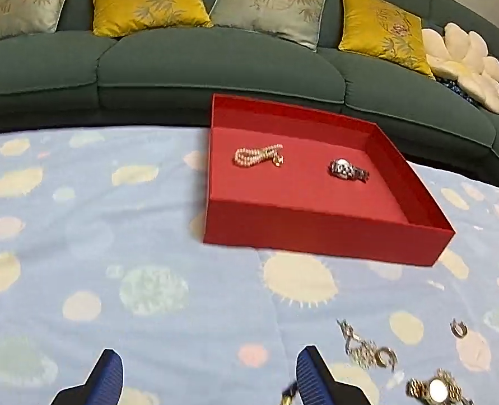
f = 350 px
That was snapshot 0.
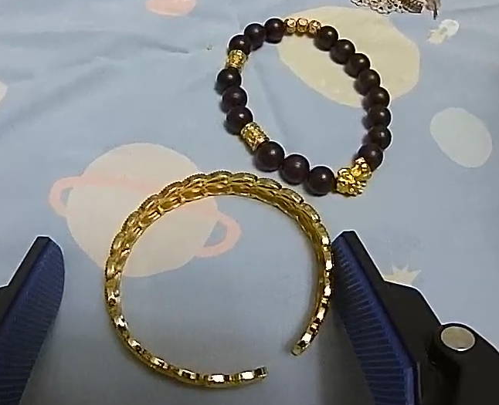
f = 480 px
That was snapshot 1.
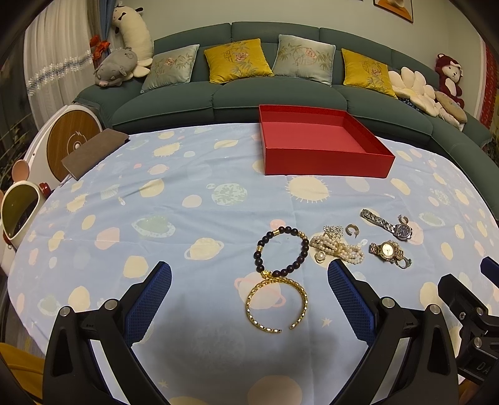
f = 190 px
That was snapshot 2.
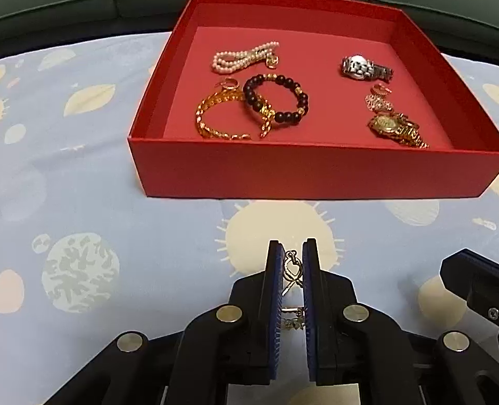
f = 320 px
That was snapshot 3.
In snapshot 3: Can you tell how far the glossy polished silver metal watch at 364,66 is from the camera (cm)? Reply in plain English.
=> 27.1 centimetres from the camera.
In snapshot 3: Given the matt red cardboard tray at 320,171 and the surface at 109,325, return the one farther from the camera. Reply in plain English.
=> The matt red cardboard tray at 320,171, by depth.
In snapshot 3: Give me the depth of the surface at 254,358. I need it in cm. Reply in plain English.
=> About 7.4 centimetres from the camera.
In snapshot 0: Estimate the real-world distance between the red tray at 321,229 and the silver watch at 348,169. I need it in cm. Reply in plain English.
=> Somewhere around 16.7 centimetres.
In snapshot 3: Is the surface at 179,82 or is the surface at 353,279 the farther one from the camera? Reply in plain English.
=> I think the surface at 179,82.
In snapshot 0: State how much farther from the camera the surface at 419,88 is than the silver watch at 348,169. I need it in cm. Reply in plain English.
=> Around 65.1 centimetres, I think.
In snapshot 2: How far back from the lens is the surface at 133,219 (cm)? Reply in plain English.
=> Somewhere near 24.6 centimetres.
